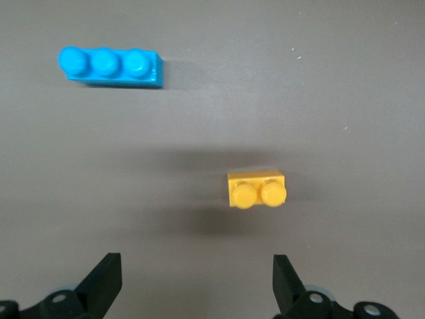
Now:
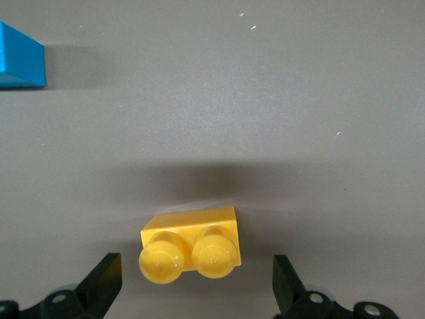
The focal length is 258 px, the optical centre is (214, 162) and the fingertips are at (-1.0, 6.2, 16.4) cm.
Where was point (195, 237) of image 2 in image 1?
[260, 184]
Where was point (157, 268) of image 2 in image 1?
[244, 198]
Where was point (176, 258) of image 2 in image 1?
[254, 194]
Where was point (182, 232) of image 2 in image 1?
[252, 181]
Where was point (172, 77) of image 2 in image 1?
[244, 86]
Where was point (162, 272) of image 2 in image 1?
[246, 201]
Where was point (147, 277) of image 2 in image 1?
[237, 204]
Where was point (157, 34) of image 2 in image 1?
[237, 58]
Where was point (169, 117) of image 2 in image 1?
[241, 111]
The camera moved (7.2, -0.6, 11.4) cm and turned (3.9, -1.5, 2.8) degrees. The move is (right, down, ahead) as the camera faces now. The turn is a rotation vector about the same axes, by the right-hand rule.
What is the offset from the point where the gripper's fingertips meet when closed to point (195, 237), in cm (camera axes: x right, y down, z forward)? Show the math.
Match in image 1: (260, 184)
Lens distortion: small
With the camera's turn undone = (260, 184) rotated by (-3.9, 1.5, -2.8) degrees = (269, 199)
Shift in x = 269 - 195 = 74 px
Pixels from centre = 269 - 214 = 55 px
Depth = (focal length * move right - pixels from centre * move ahead) / shift = (258 * 7.2 - 55 * 11.4) / 74 = (1857.6 - 627) / 74 = 1230.6 / 74 = 16.6 cm
Right of the camera = (x - centre x) * depth / focal length = (195 - 214) * 16.6 / 258 = -1.2 cm
Down from the camera = (y - centre y) * depth / focal length = (237 - 162) * 16.6 / 258 = 4.8 cm
Offset = (right, down, depth) - fingertips = (-1.2, 4.8, 16.6) - (-1.0, 6.2, 16.4) = (-0.2, -1.4, 0.2) cm
Would closing now pinch that exact spot? maybe
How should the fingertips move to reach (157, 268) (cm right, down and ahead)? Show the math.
Match in image 1: (244, 198)
Lens distortion: small
With the camera's turn undone = (244, 198) rotated by (-3.9, 1.5, -2.8) degrees = (253, 215)
Shift in x = 253 - 157 = 96 px
Pixels from centre = 253 - 214 = 39 px
Depth = (focal length * move right - pixels from centre * move ahead) / shift = (258 * 7.2 - 39 * 11.4) / 96 = (1857.6 - 444.6) / 96 = 1413 / 96 = 14.7 cm
Right of the camera = (x - centre x) * depth / focal length = (157 - 214) * 14.7 / 258 = -3.2 cm
Down from the camera = (y - centre y) * depth / focal length = (268 - 162) * 14.7 / 258 = 6.0 cm
Offset = (right, down, depth) - fingertips = (-3.2, 6.0, 14.7) - (-1.0, 6.2, 16.4) = (-2.2, -0.2, -1.7) cm
Would closing now pinch that exact spot? maybe
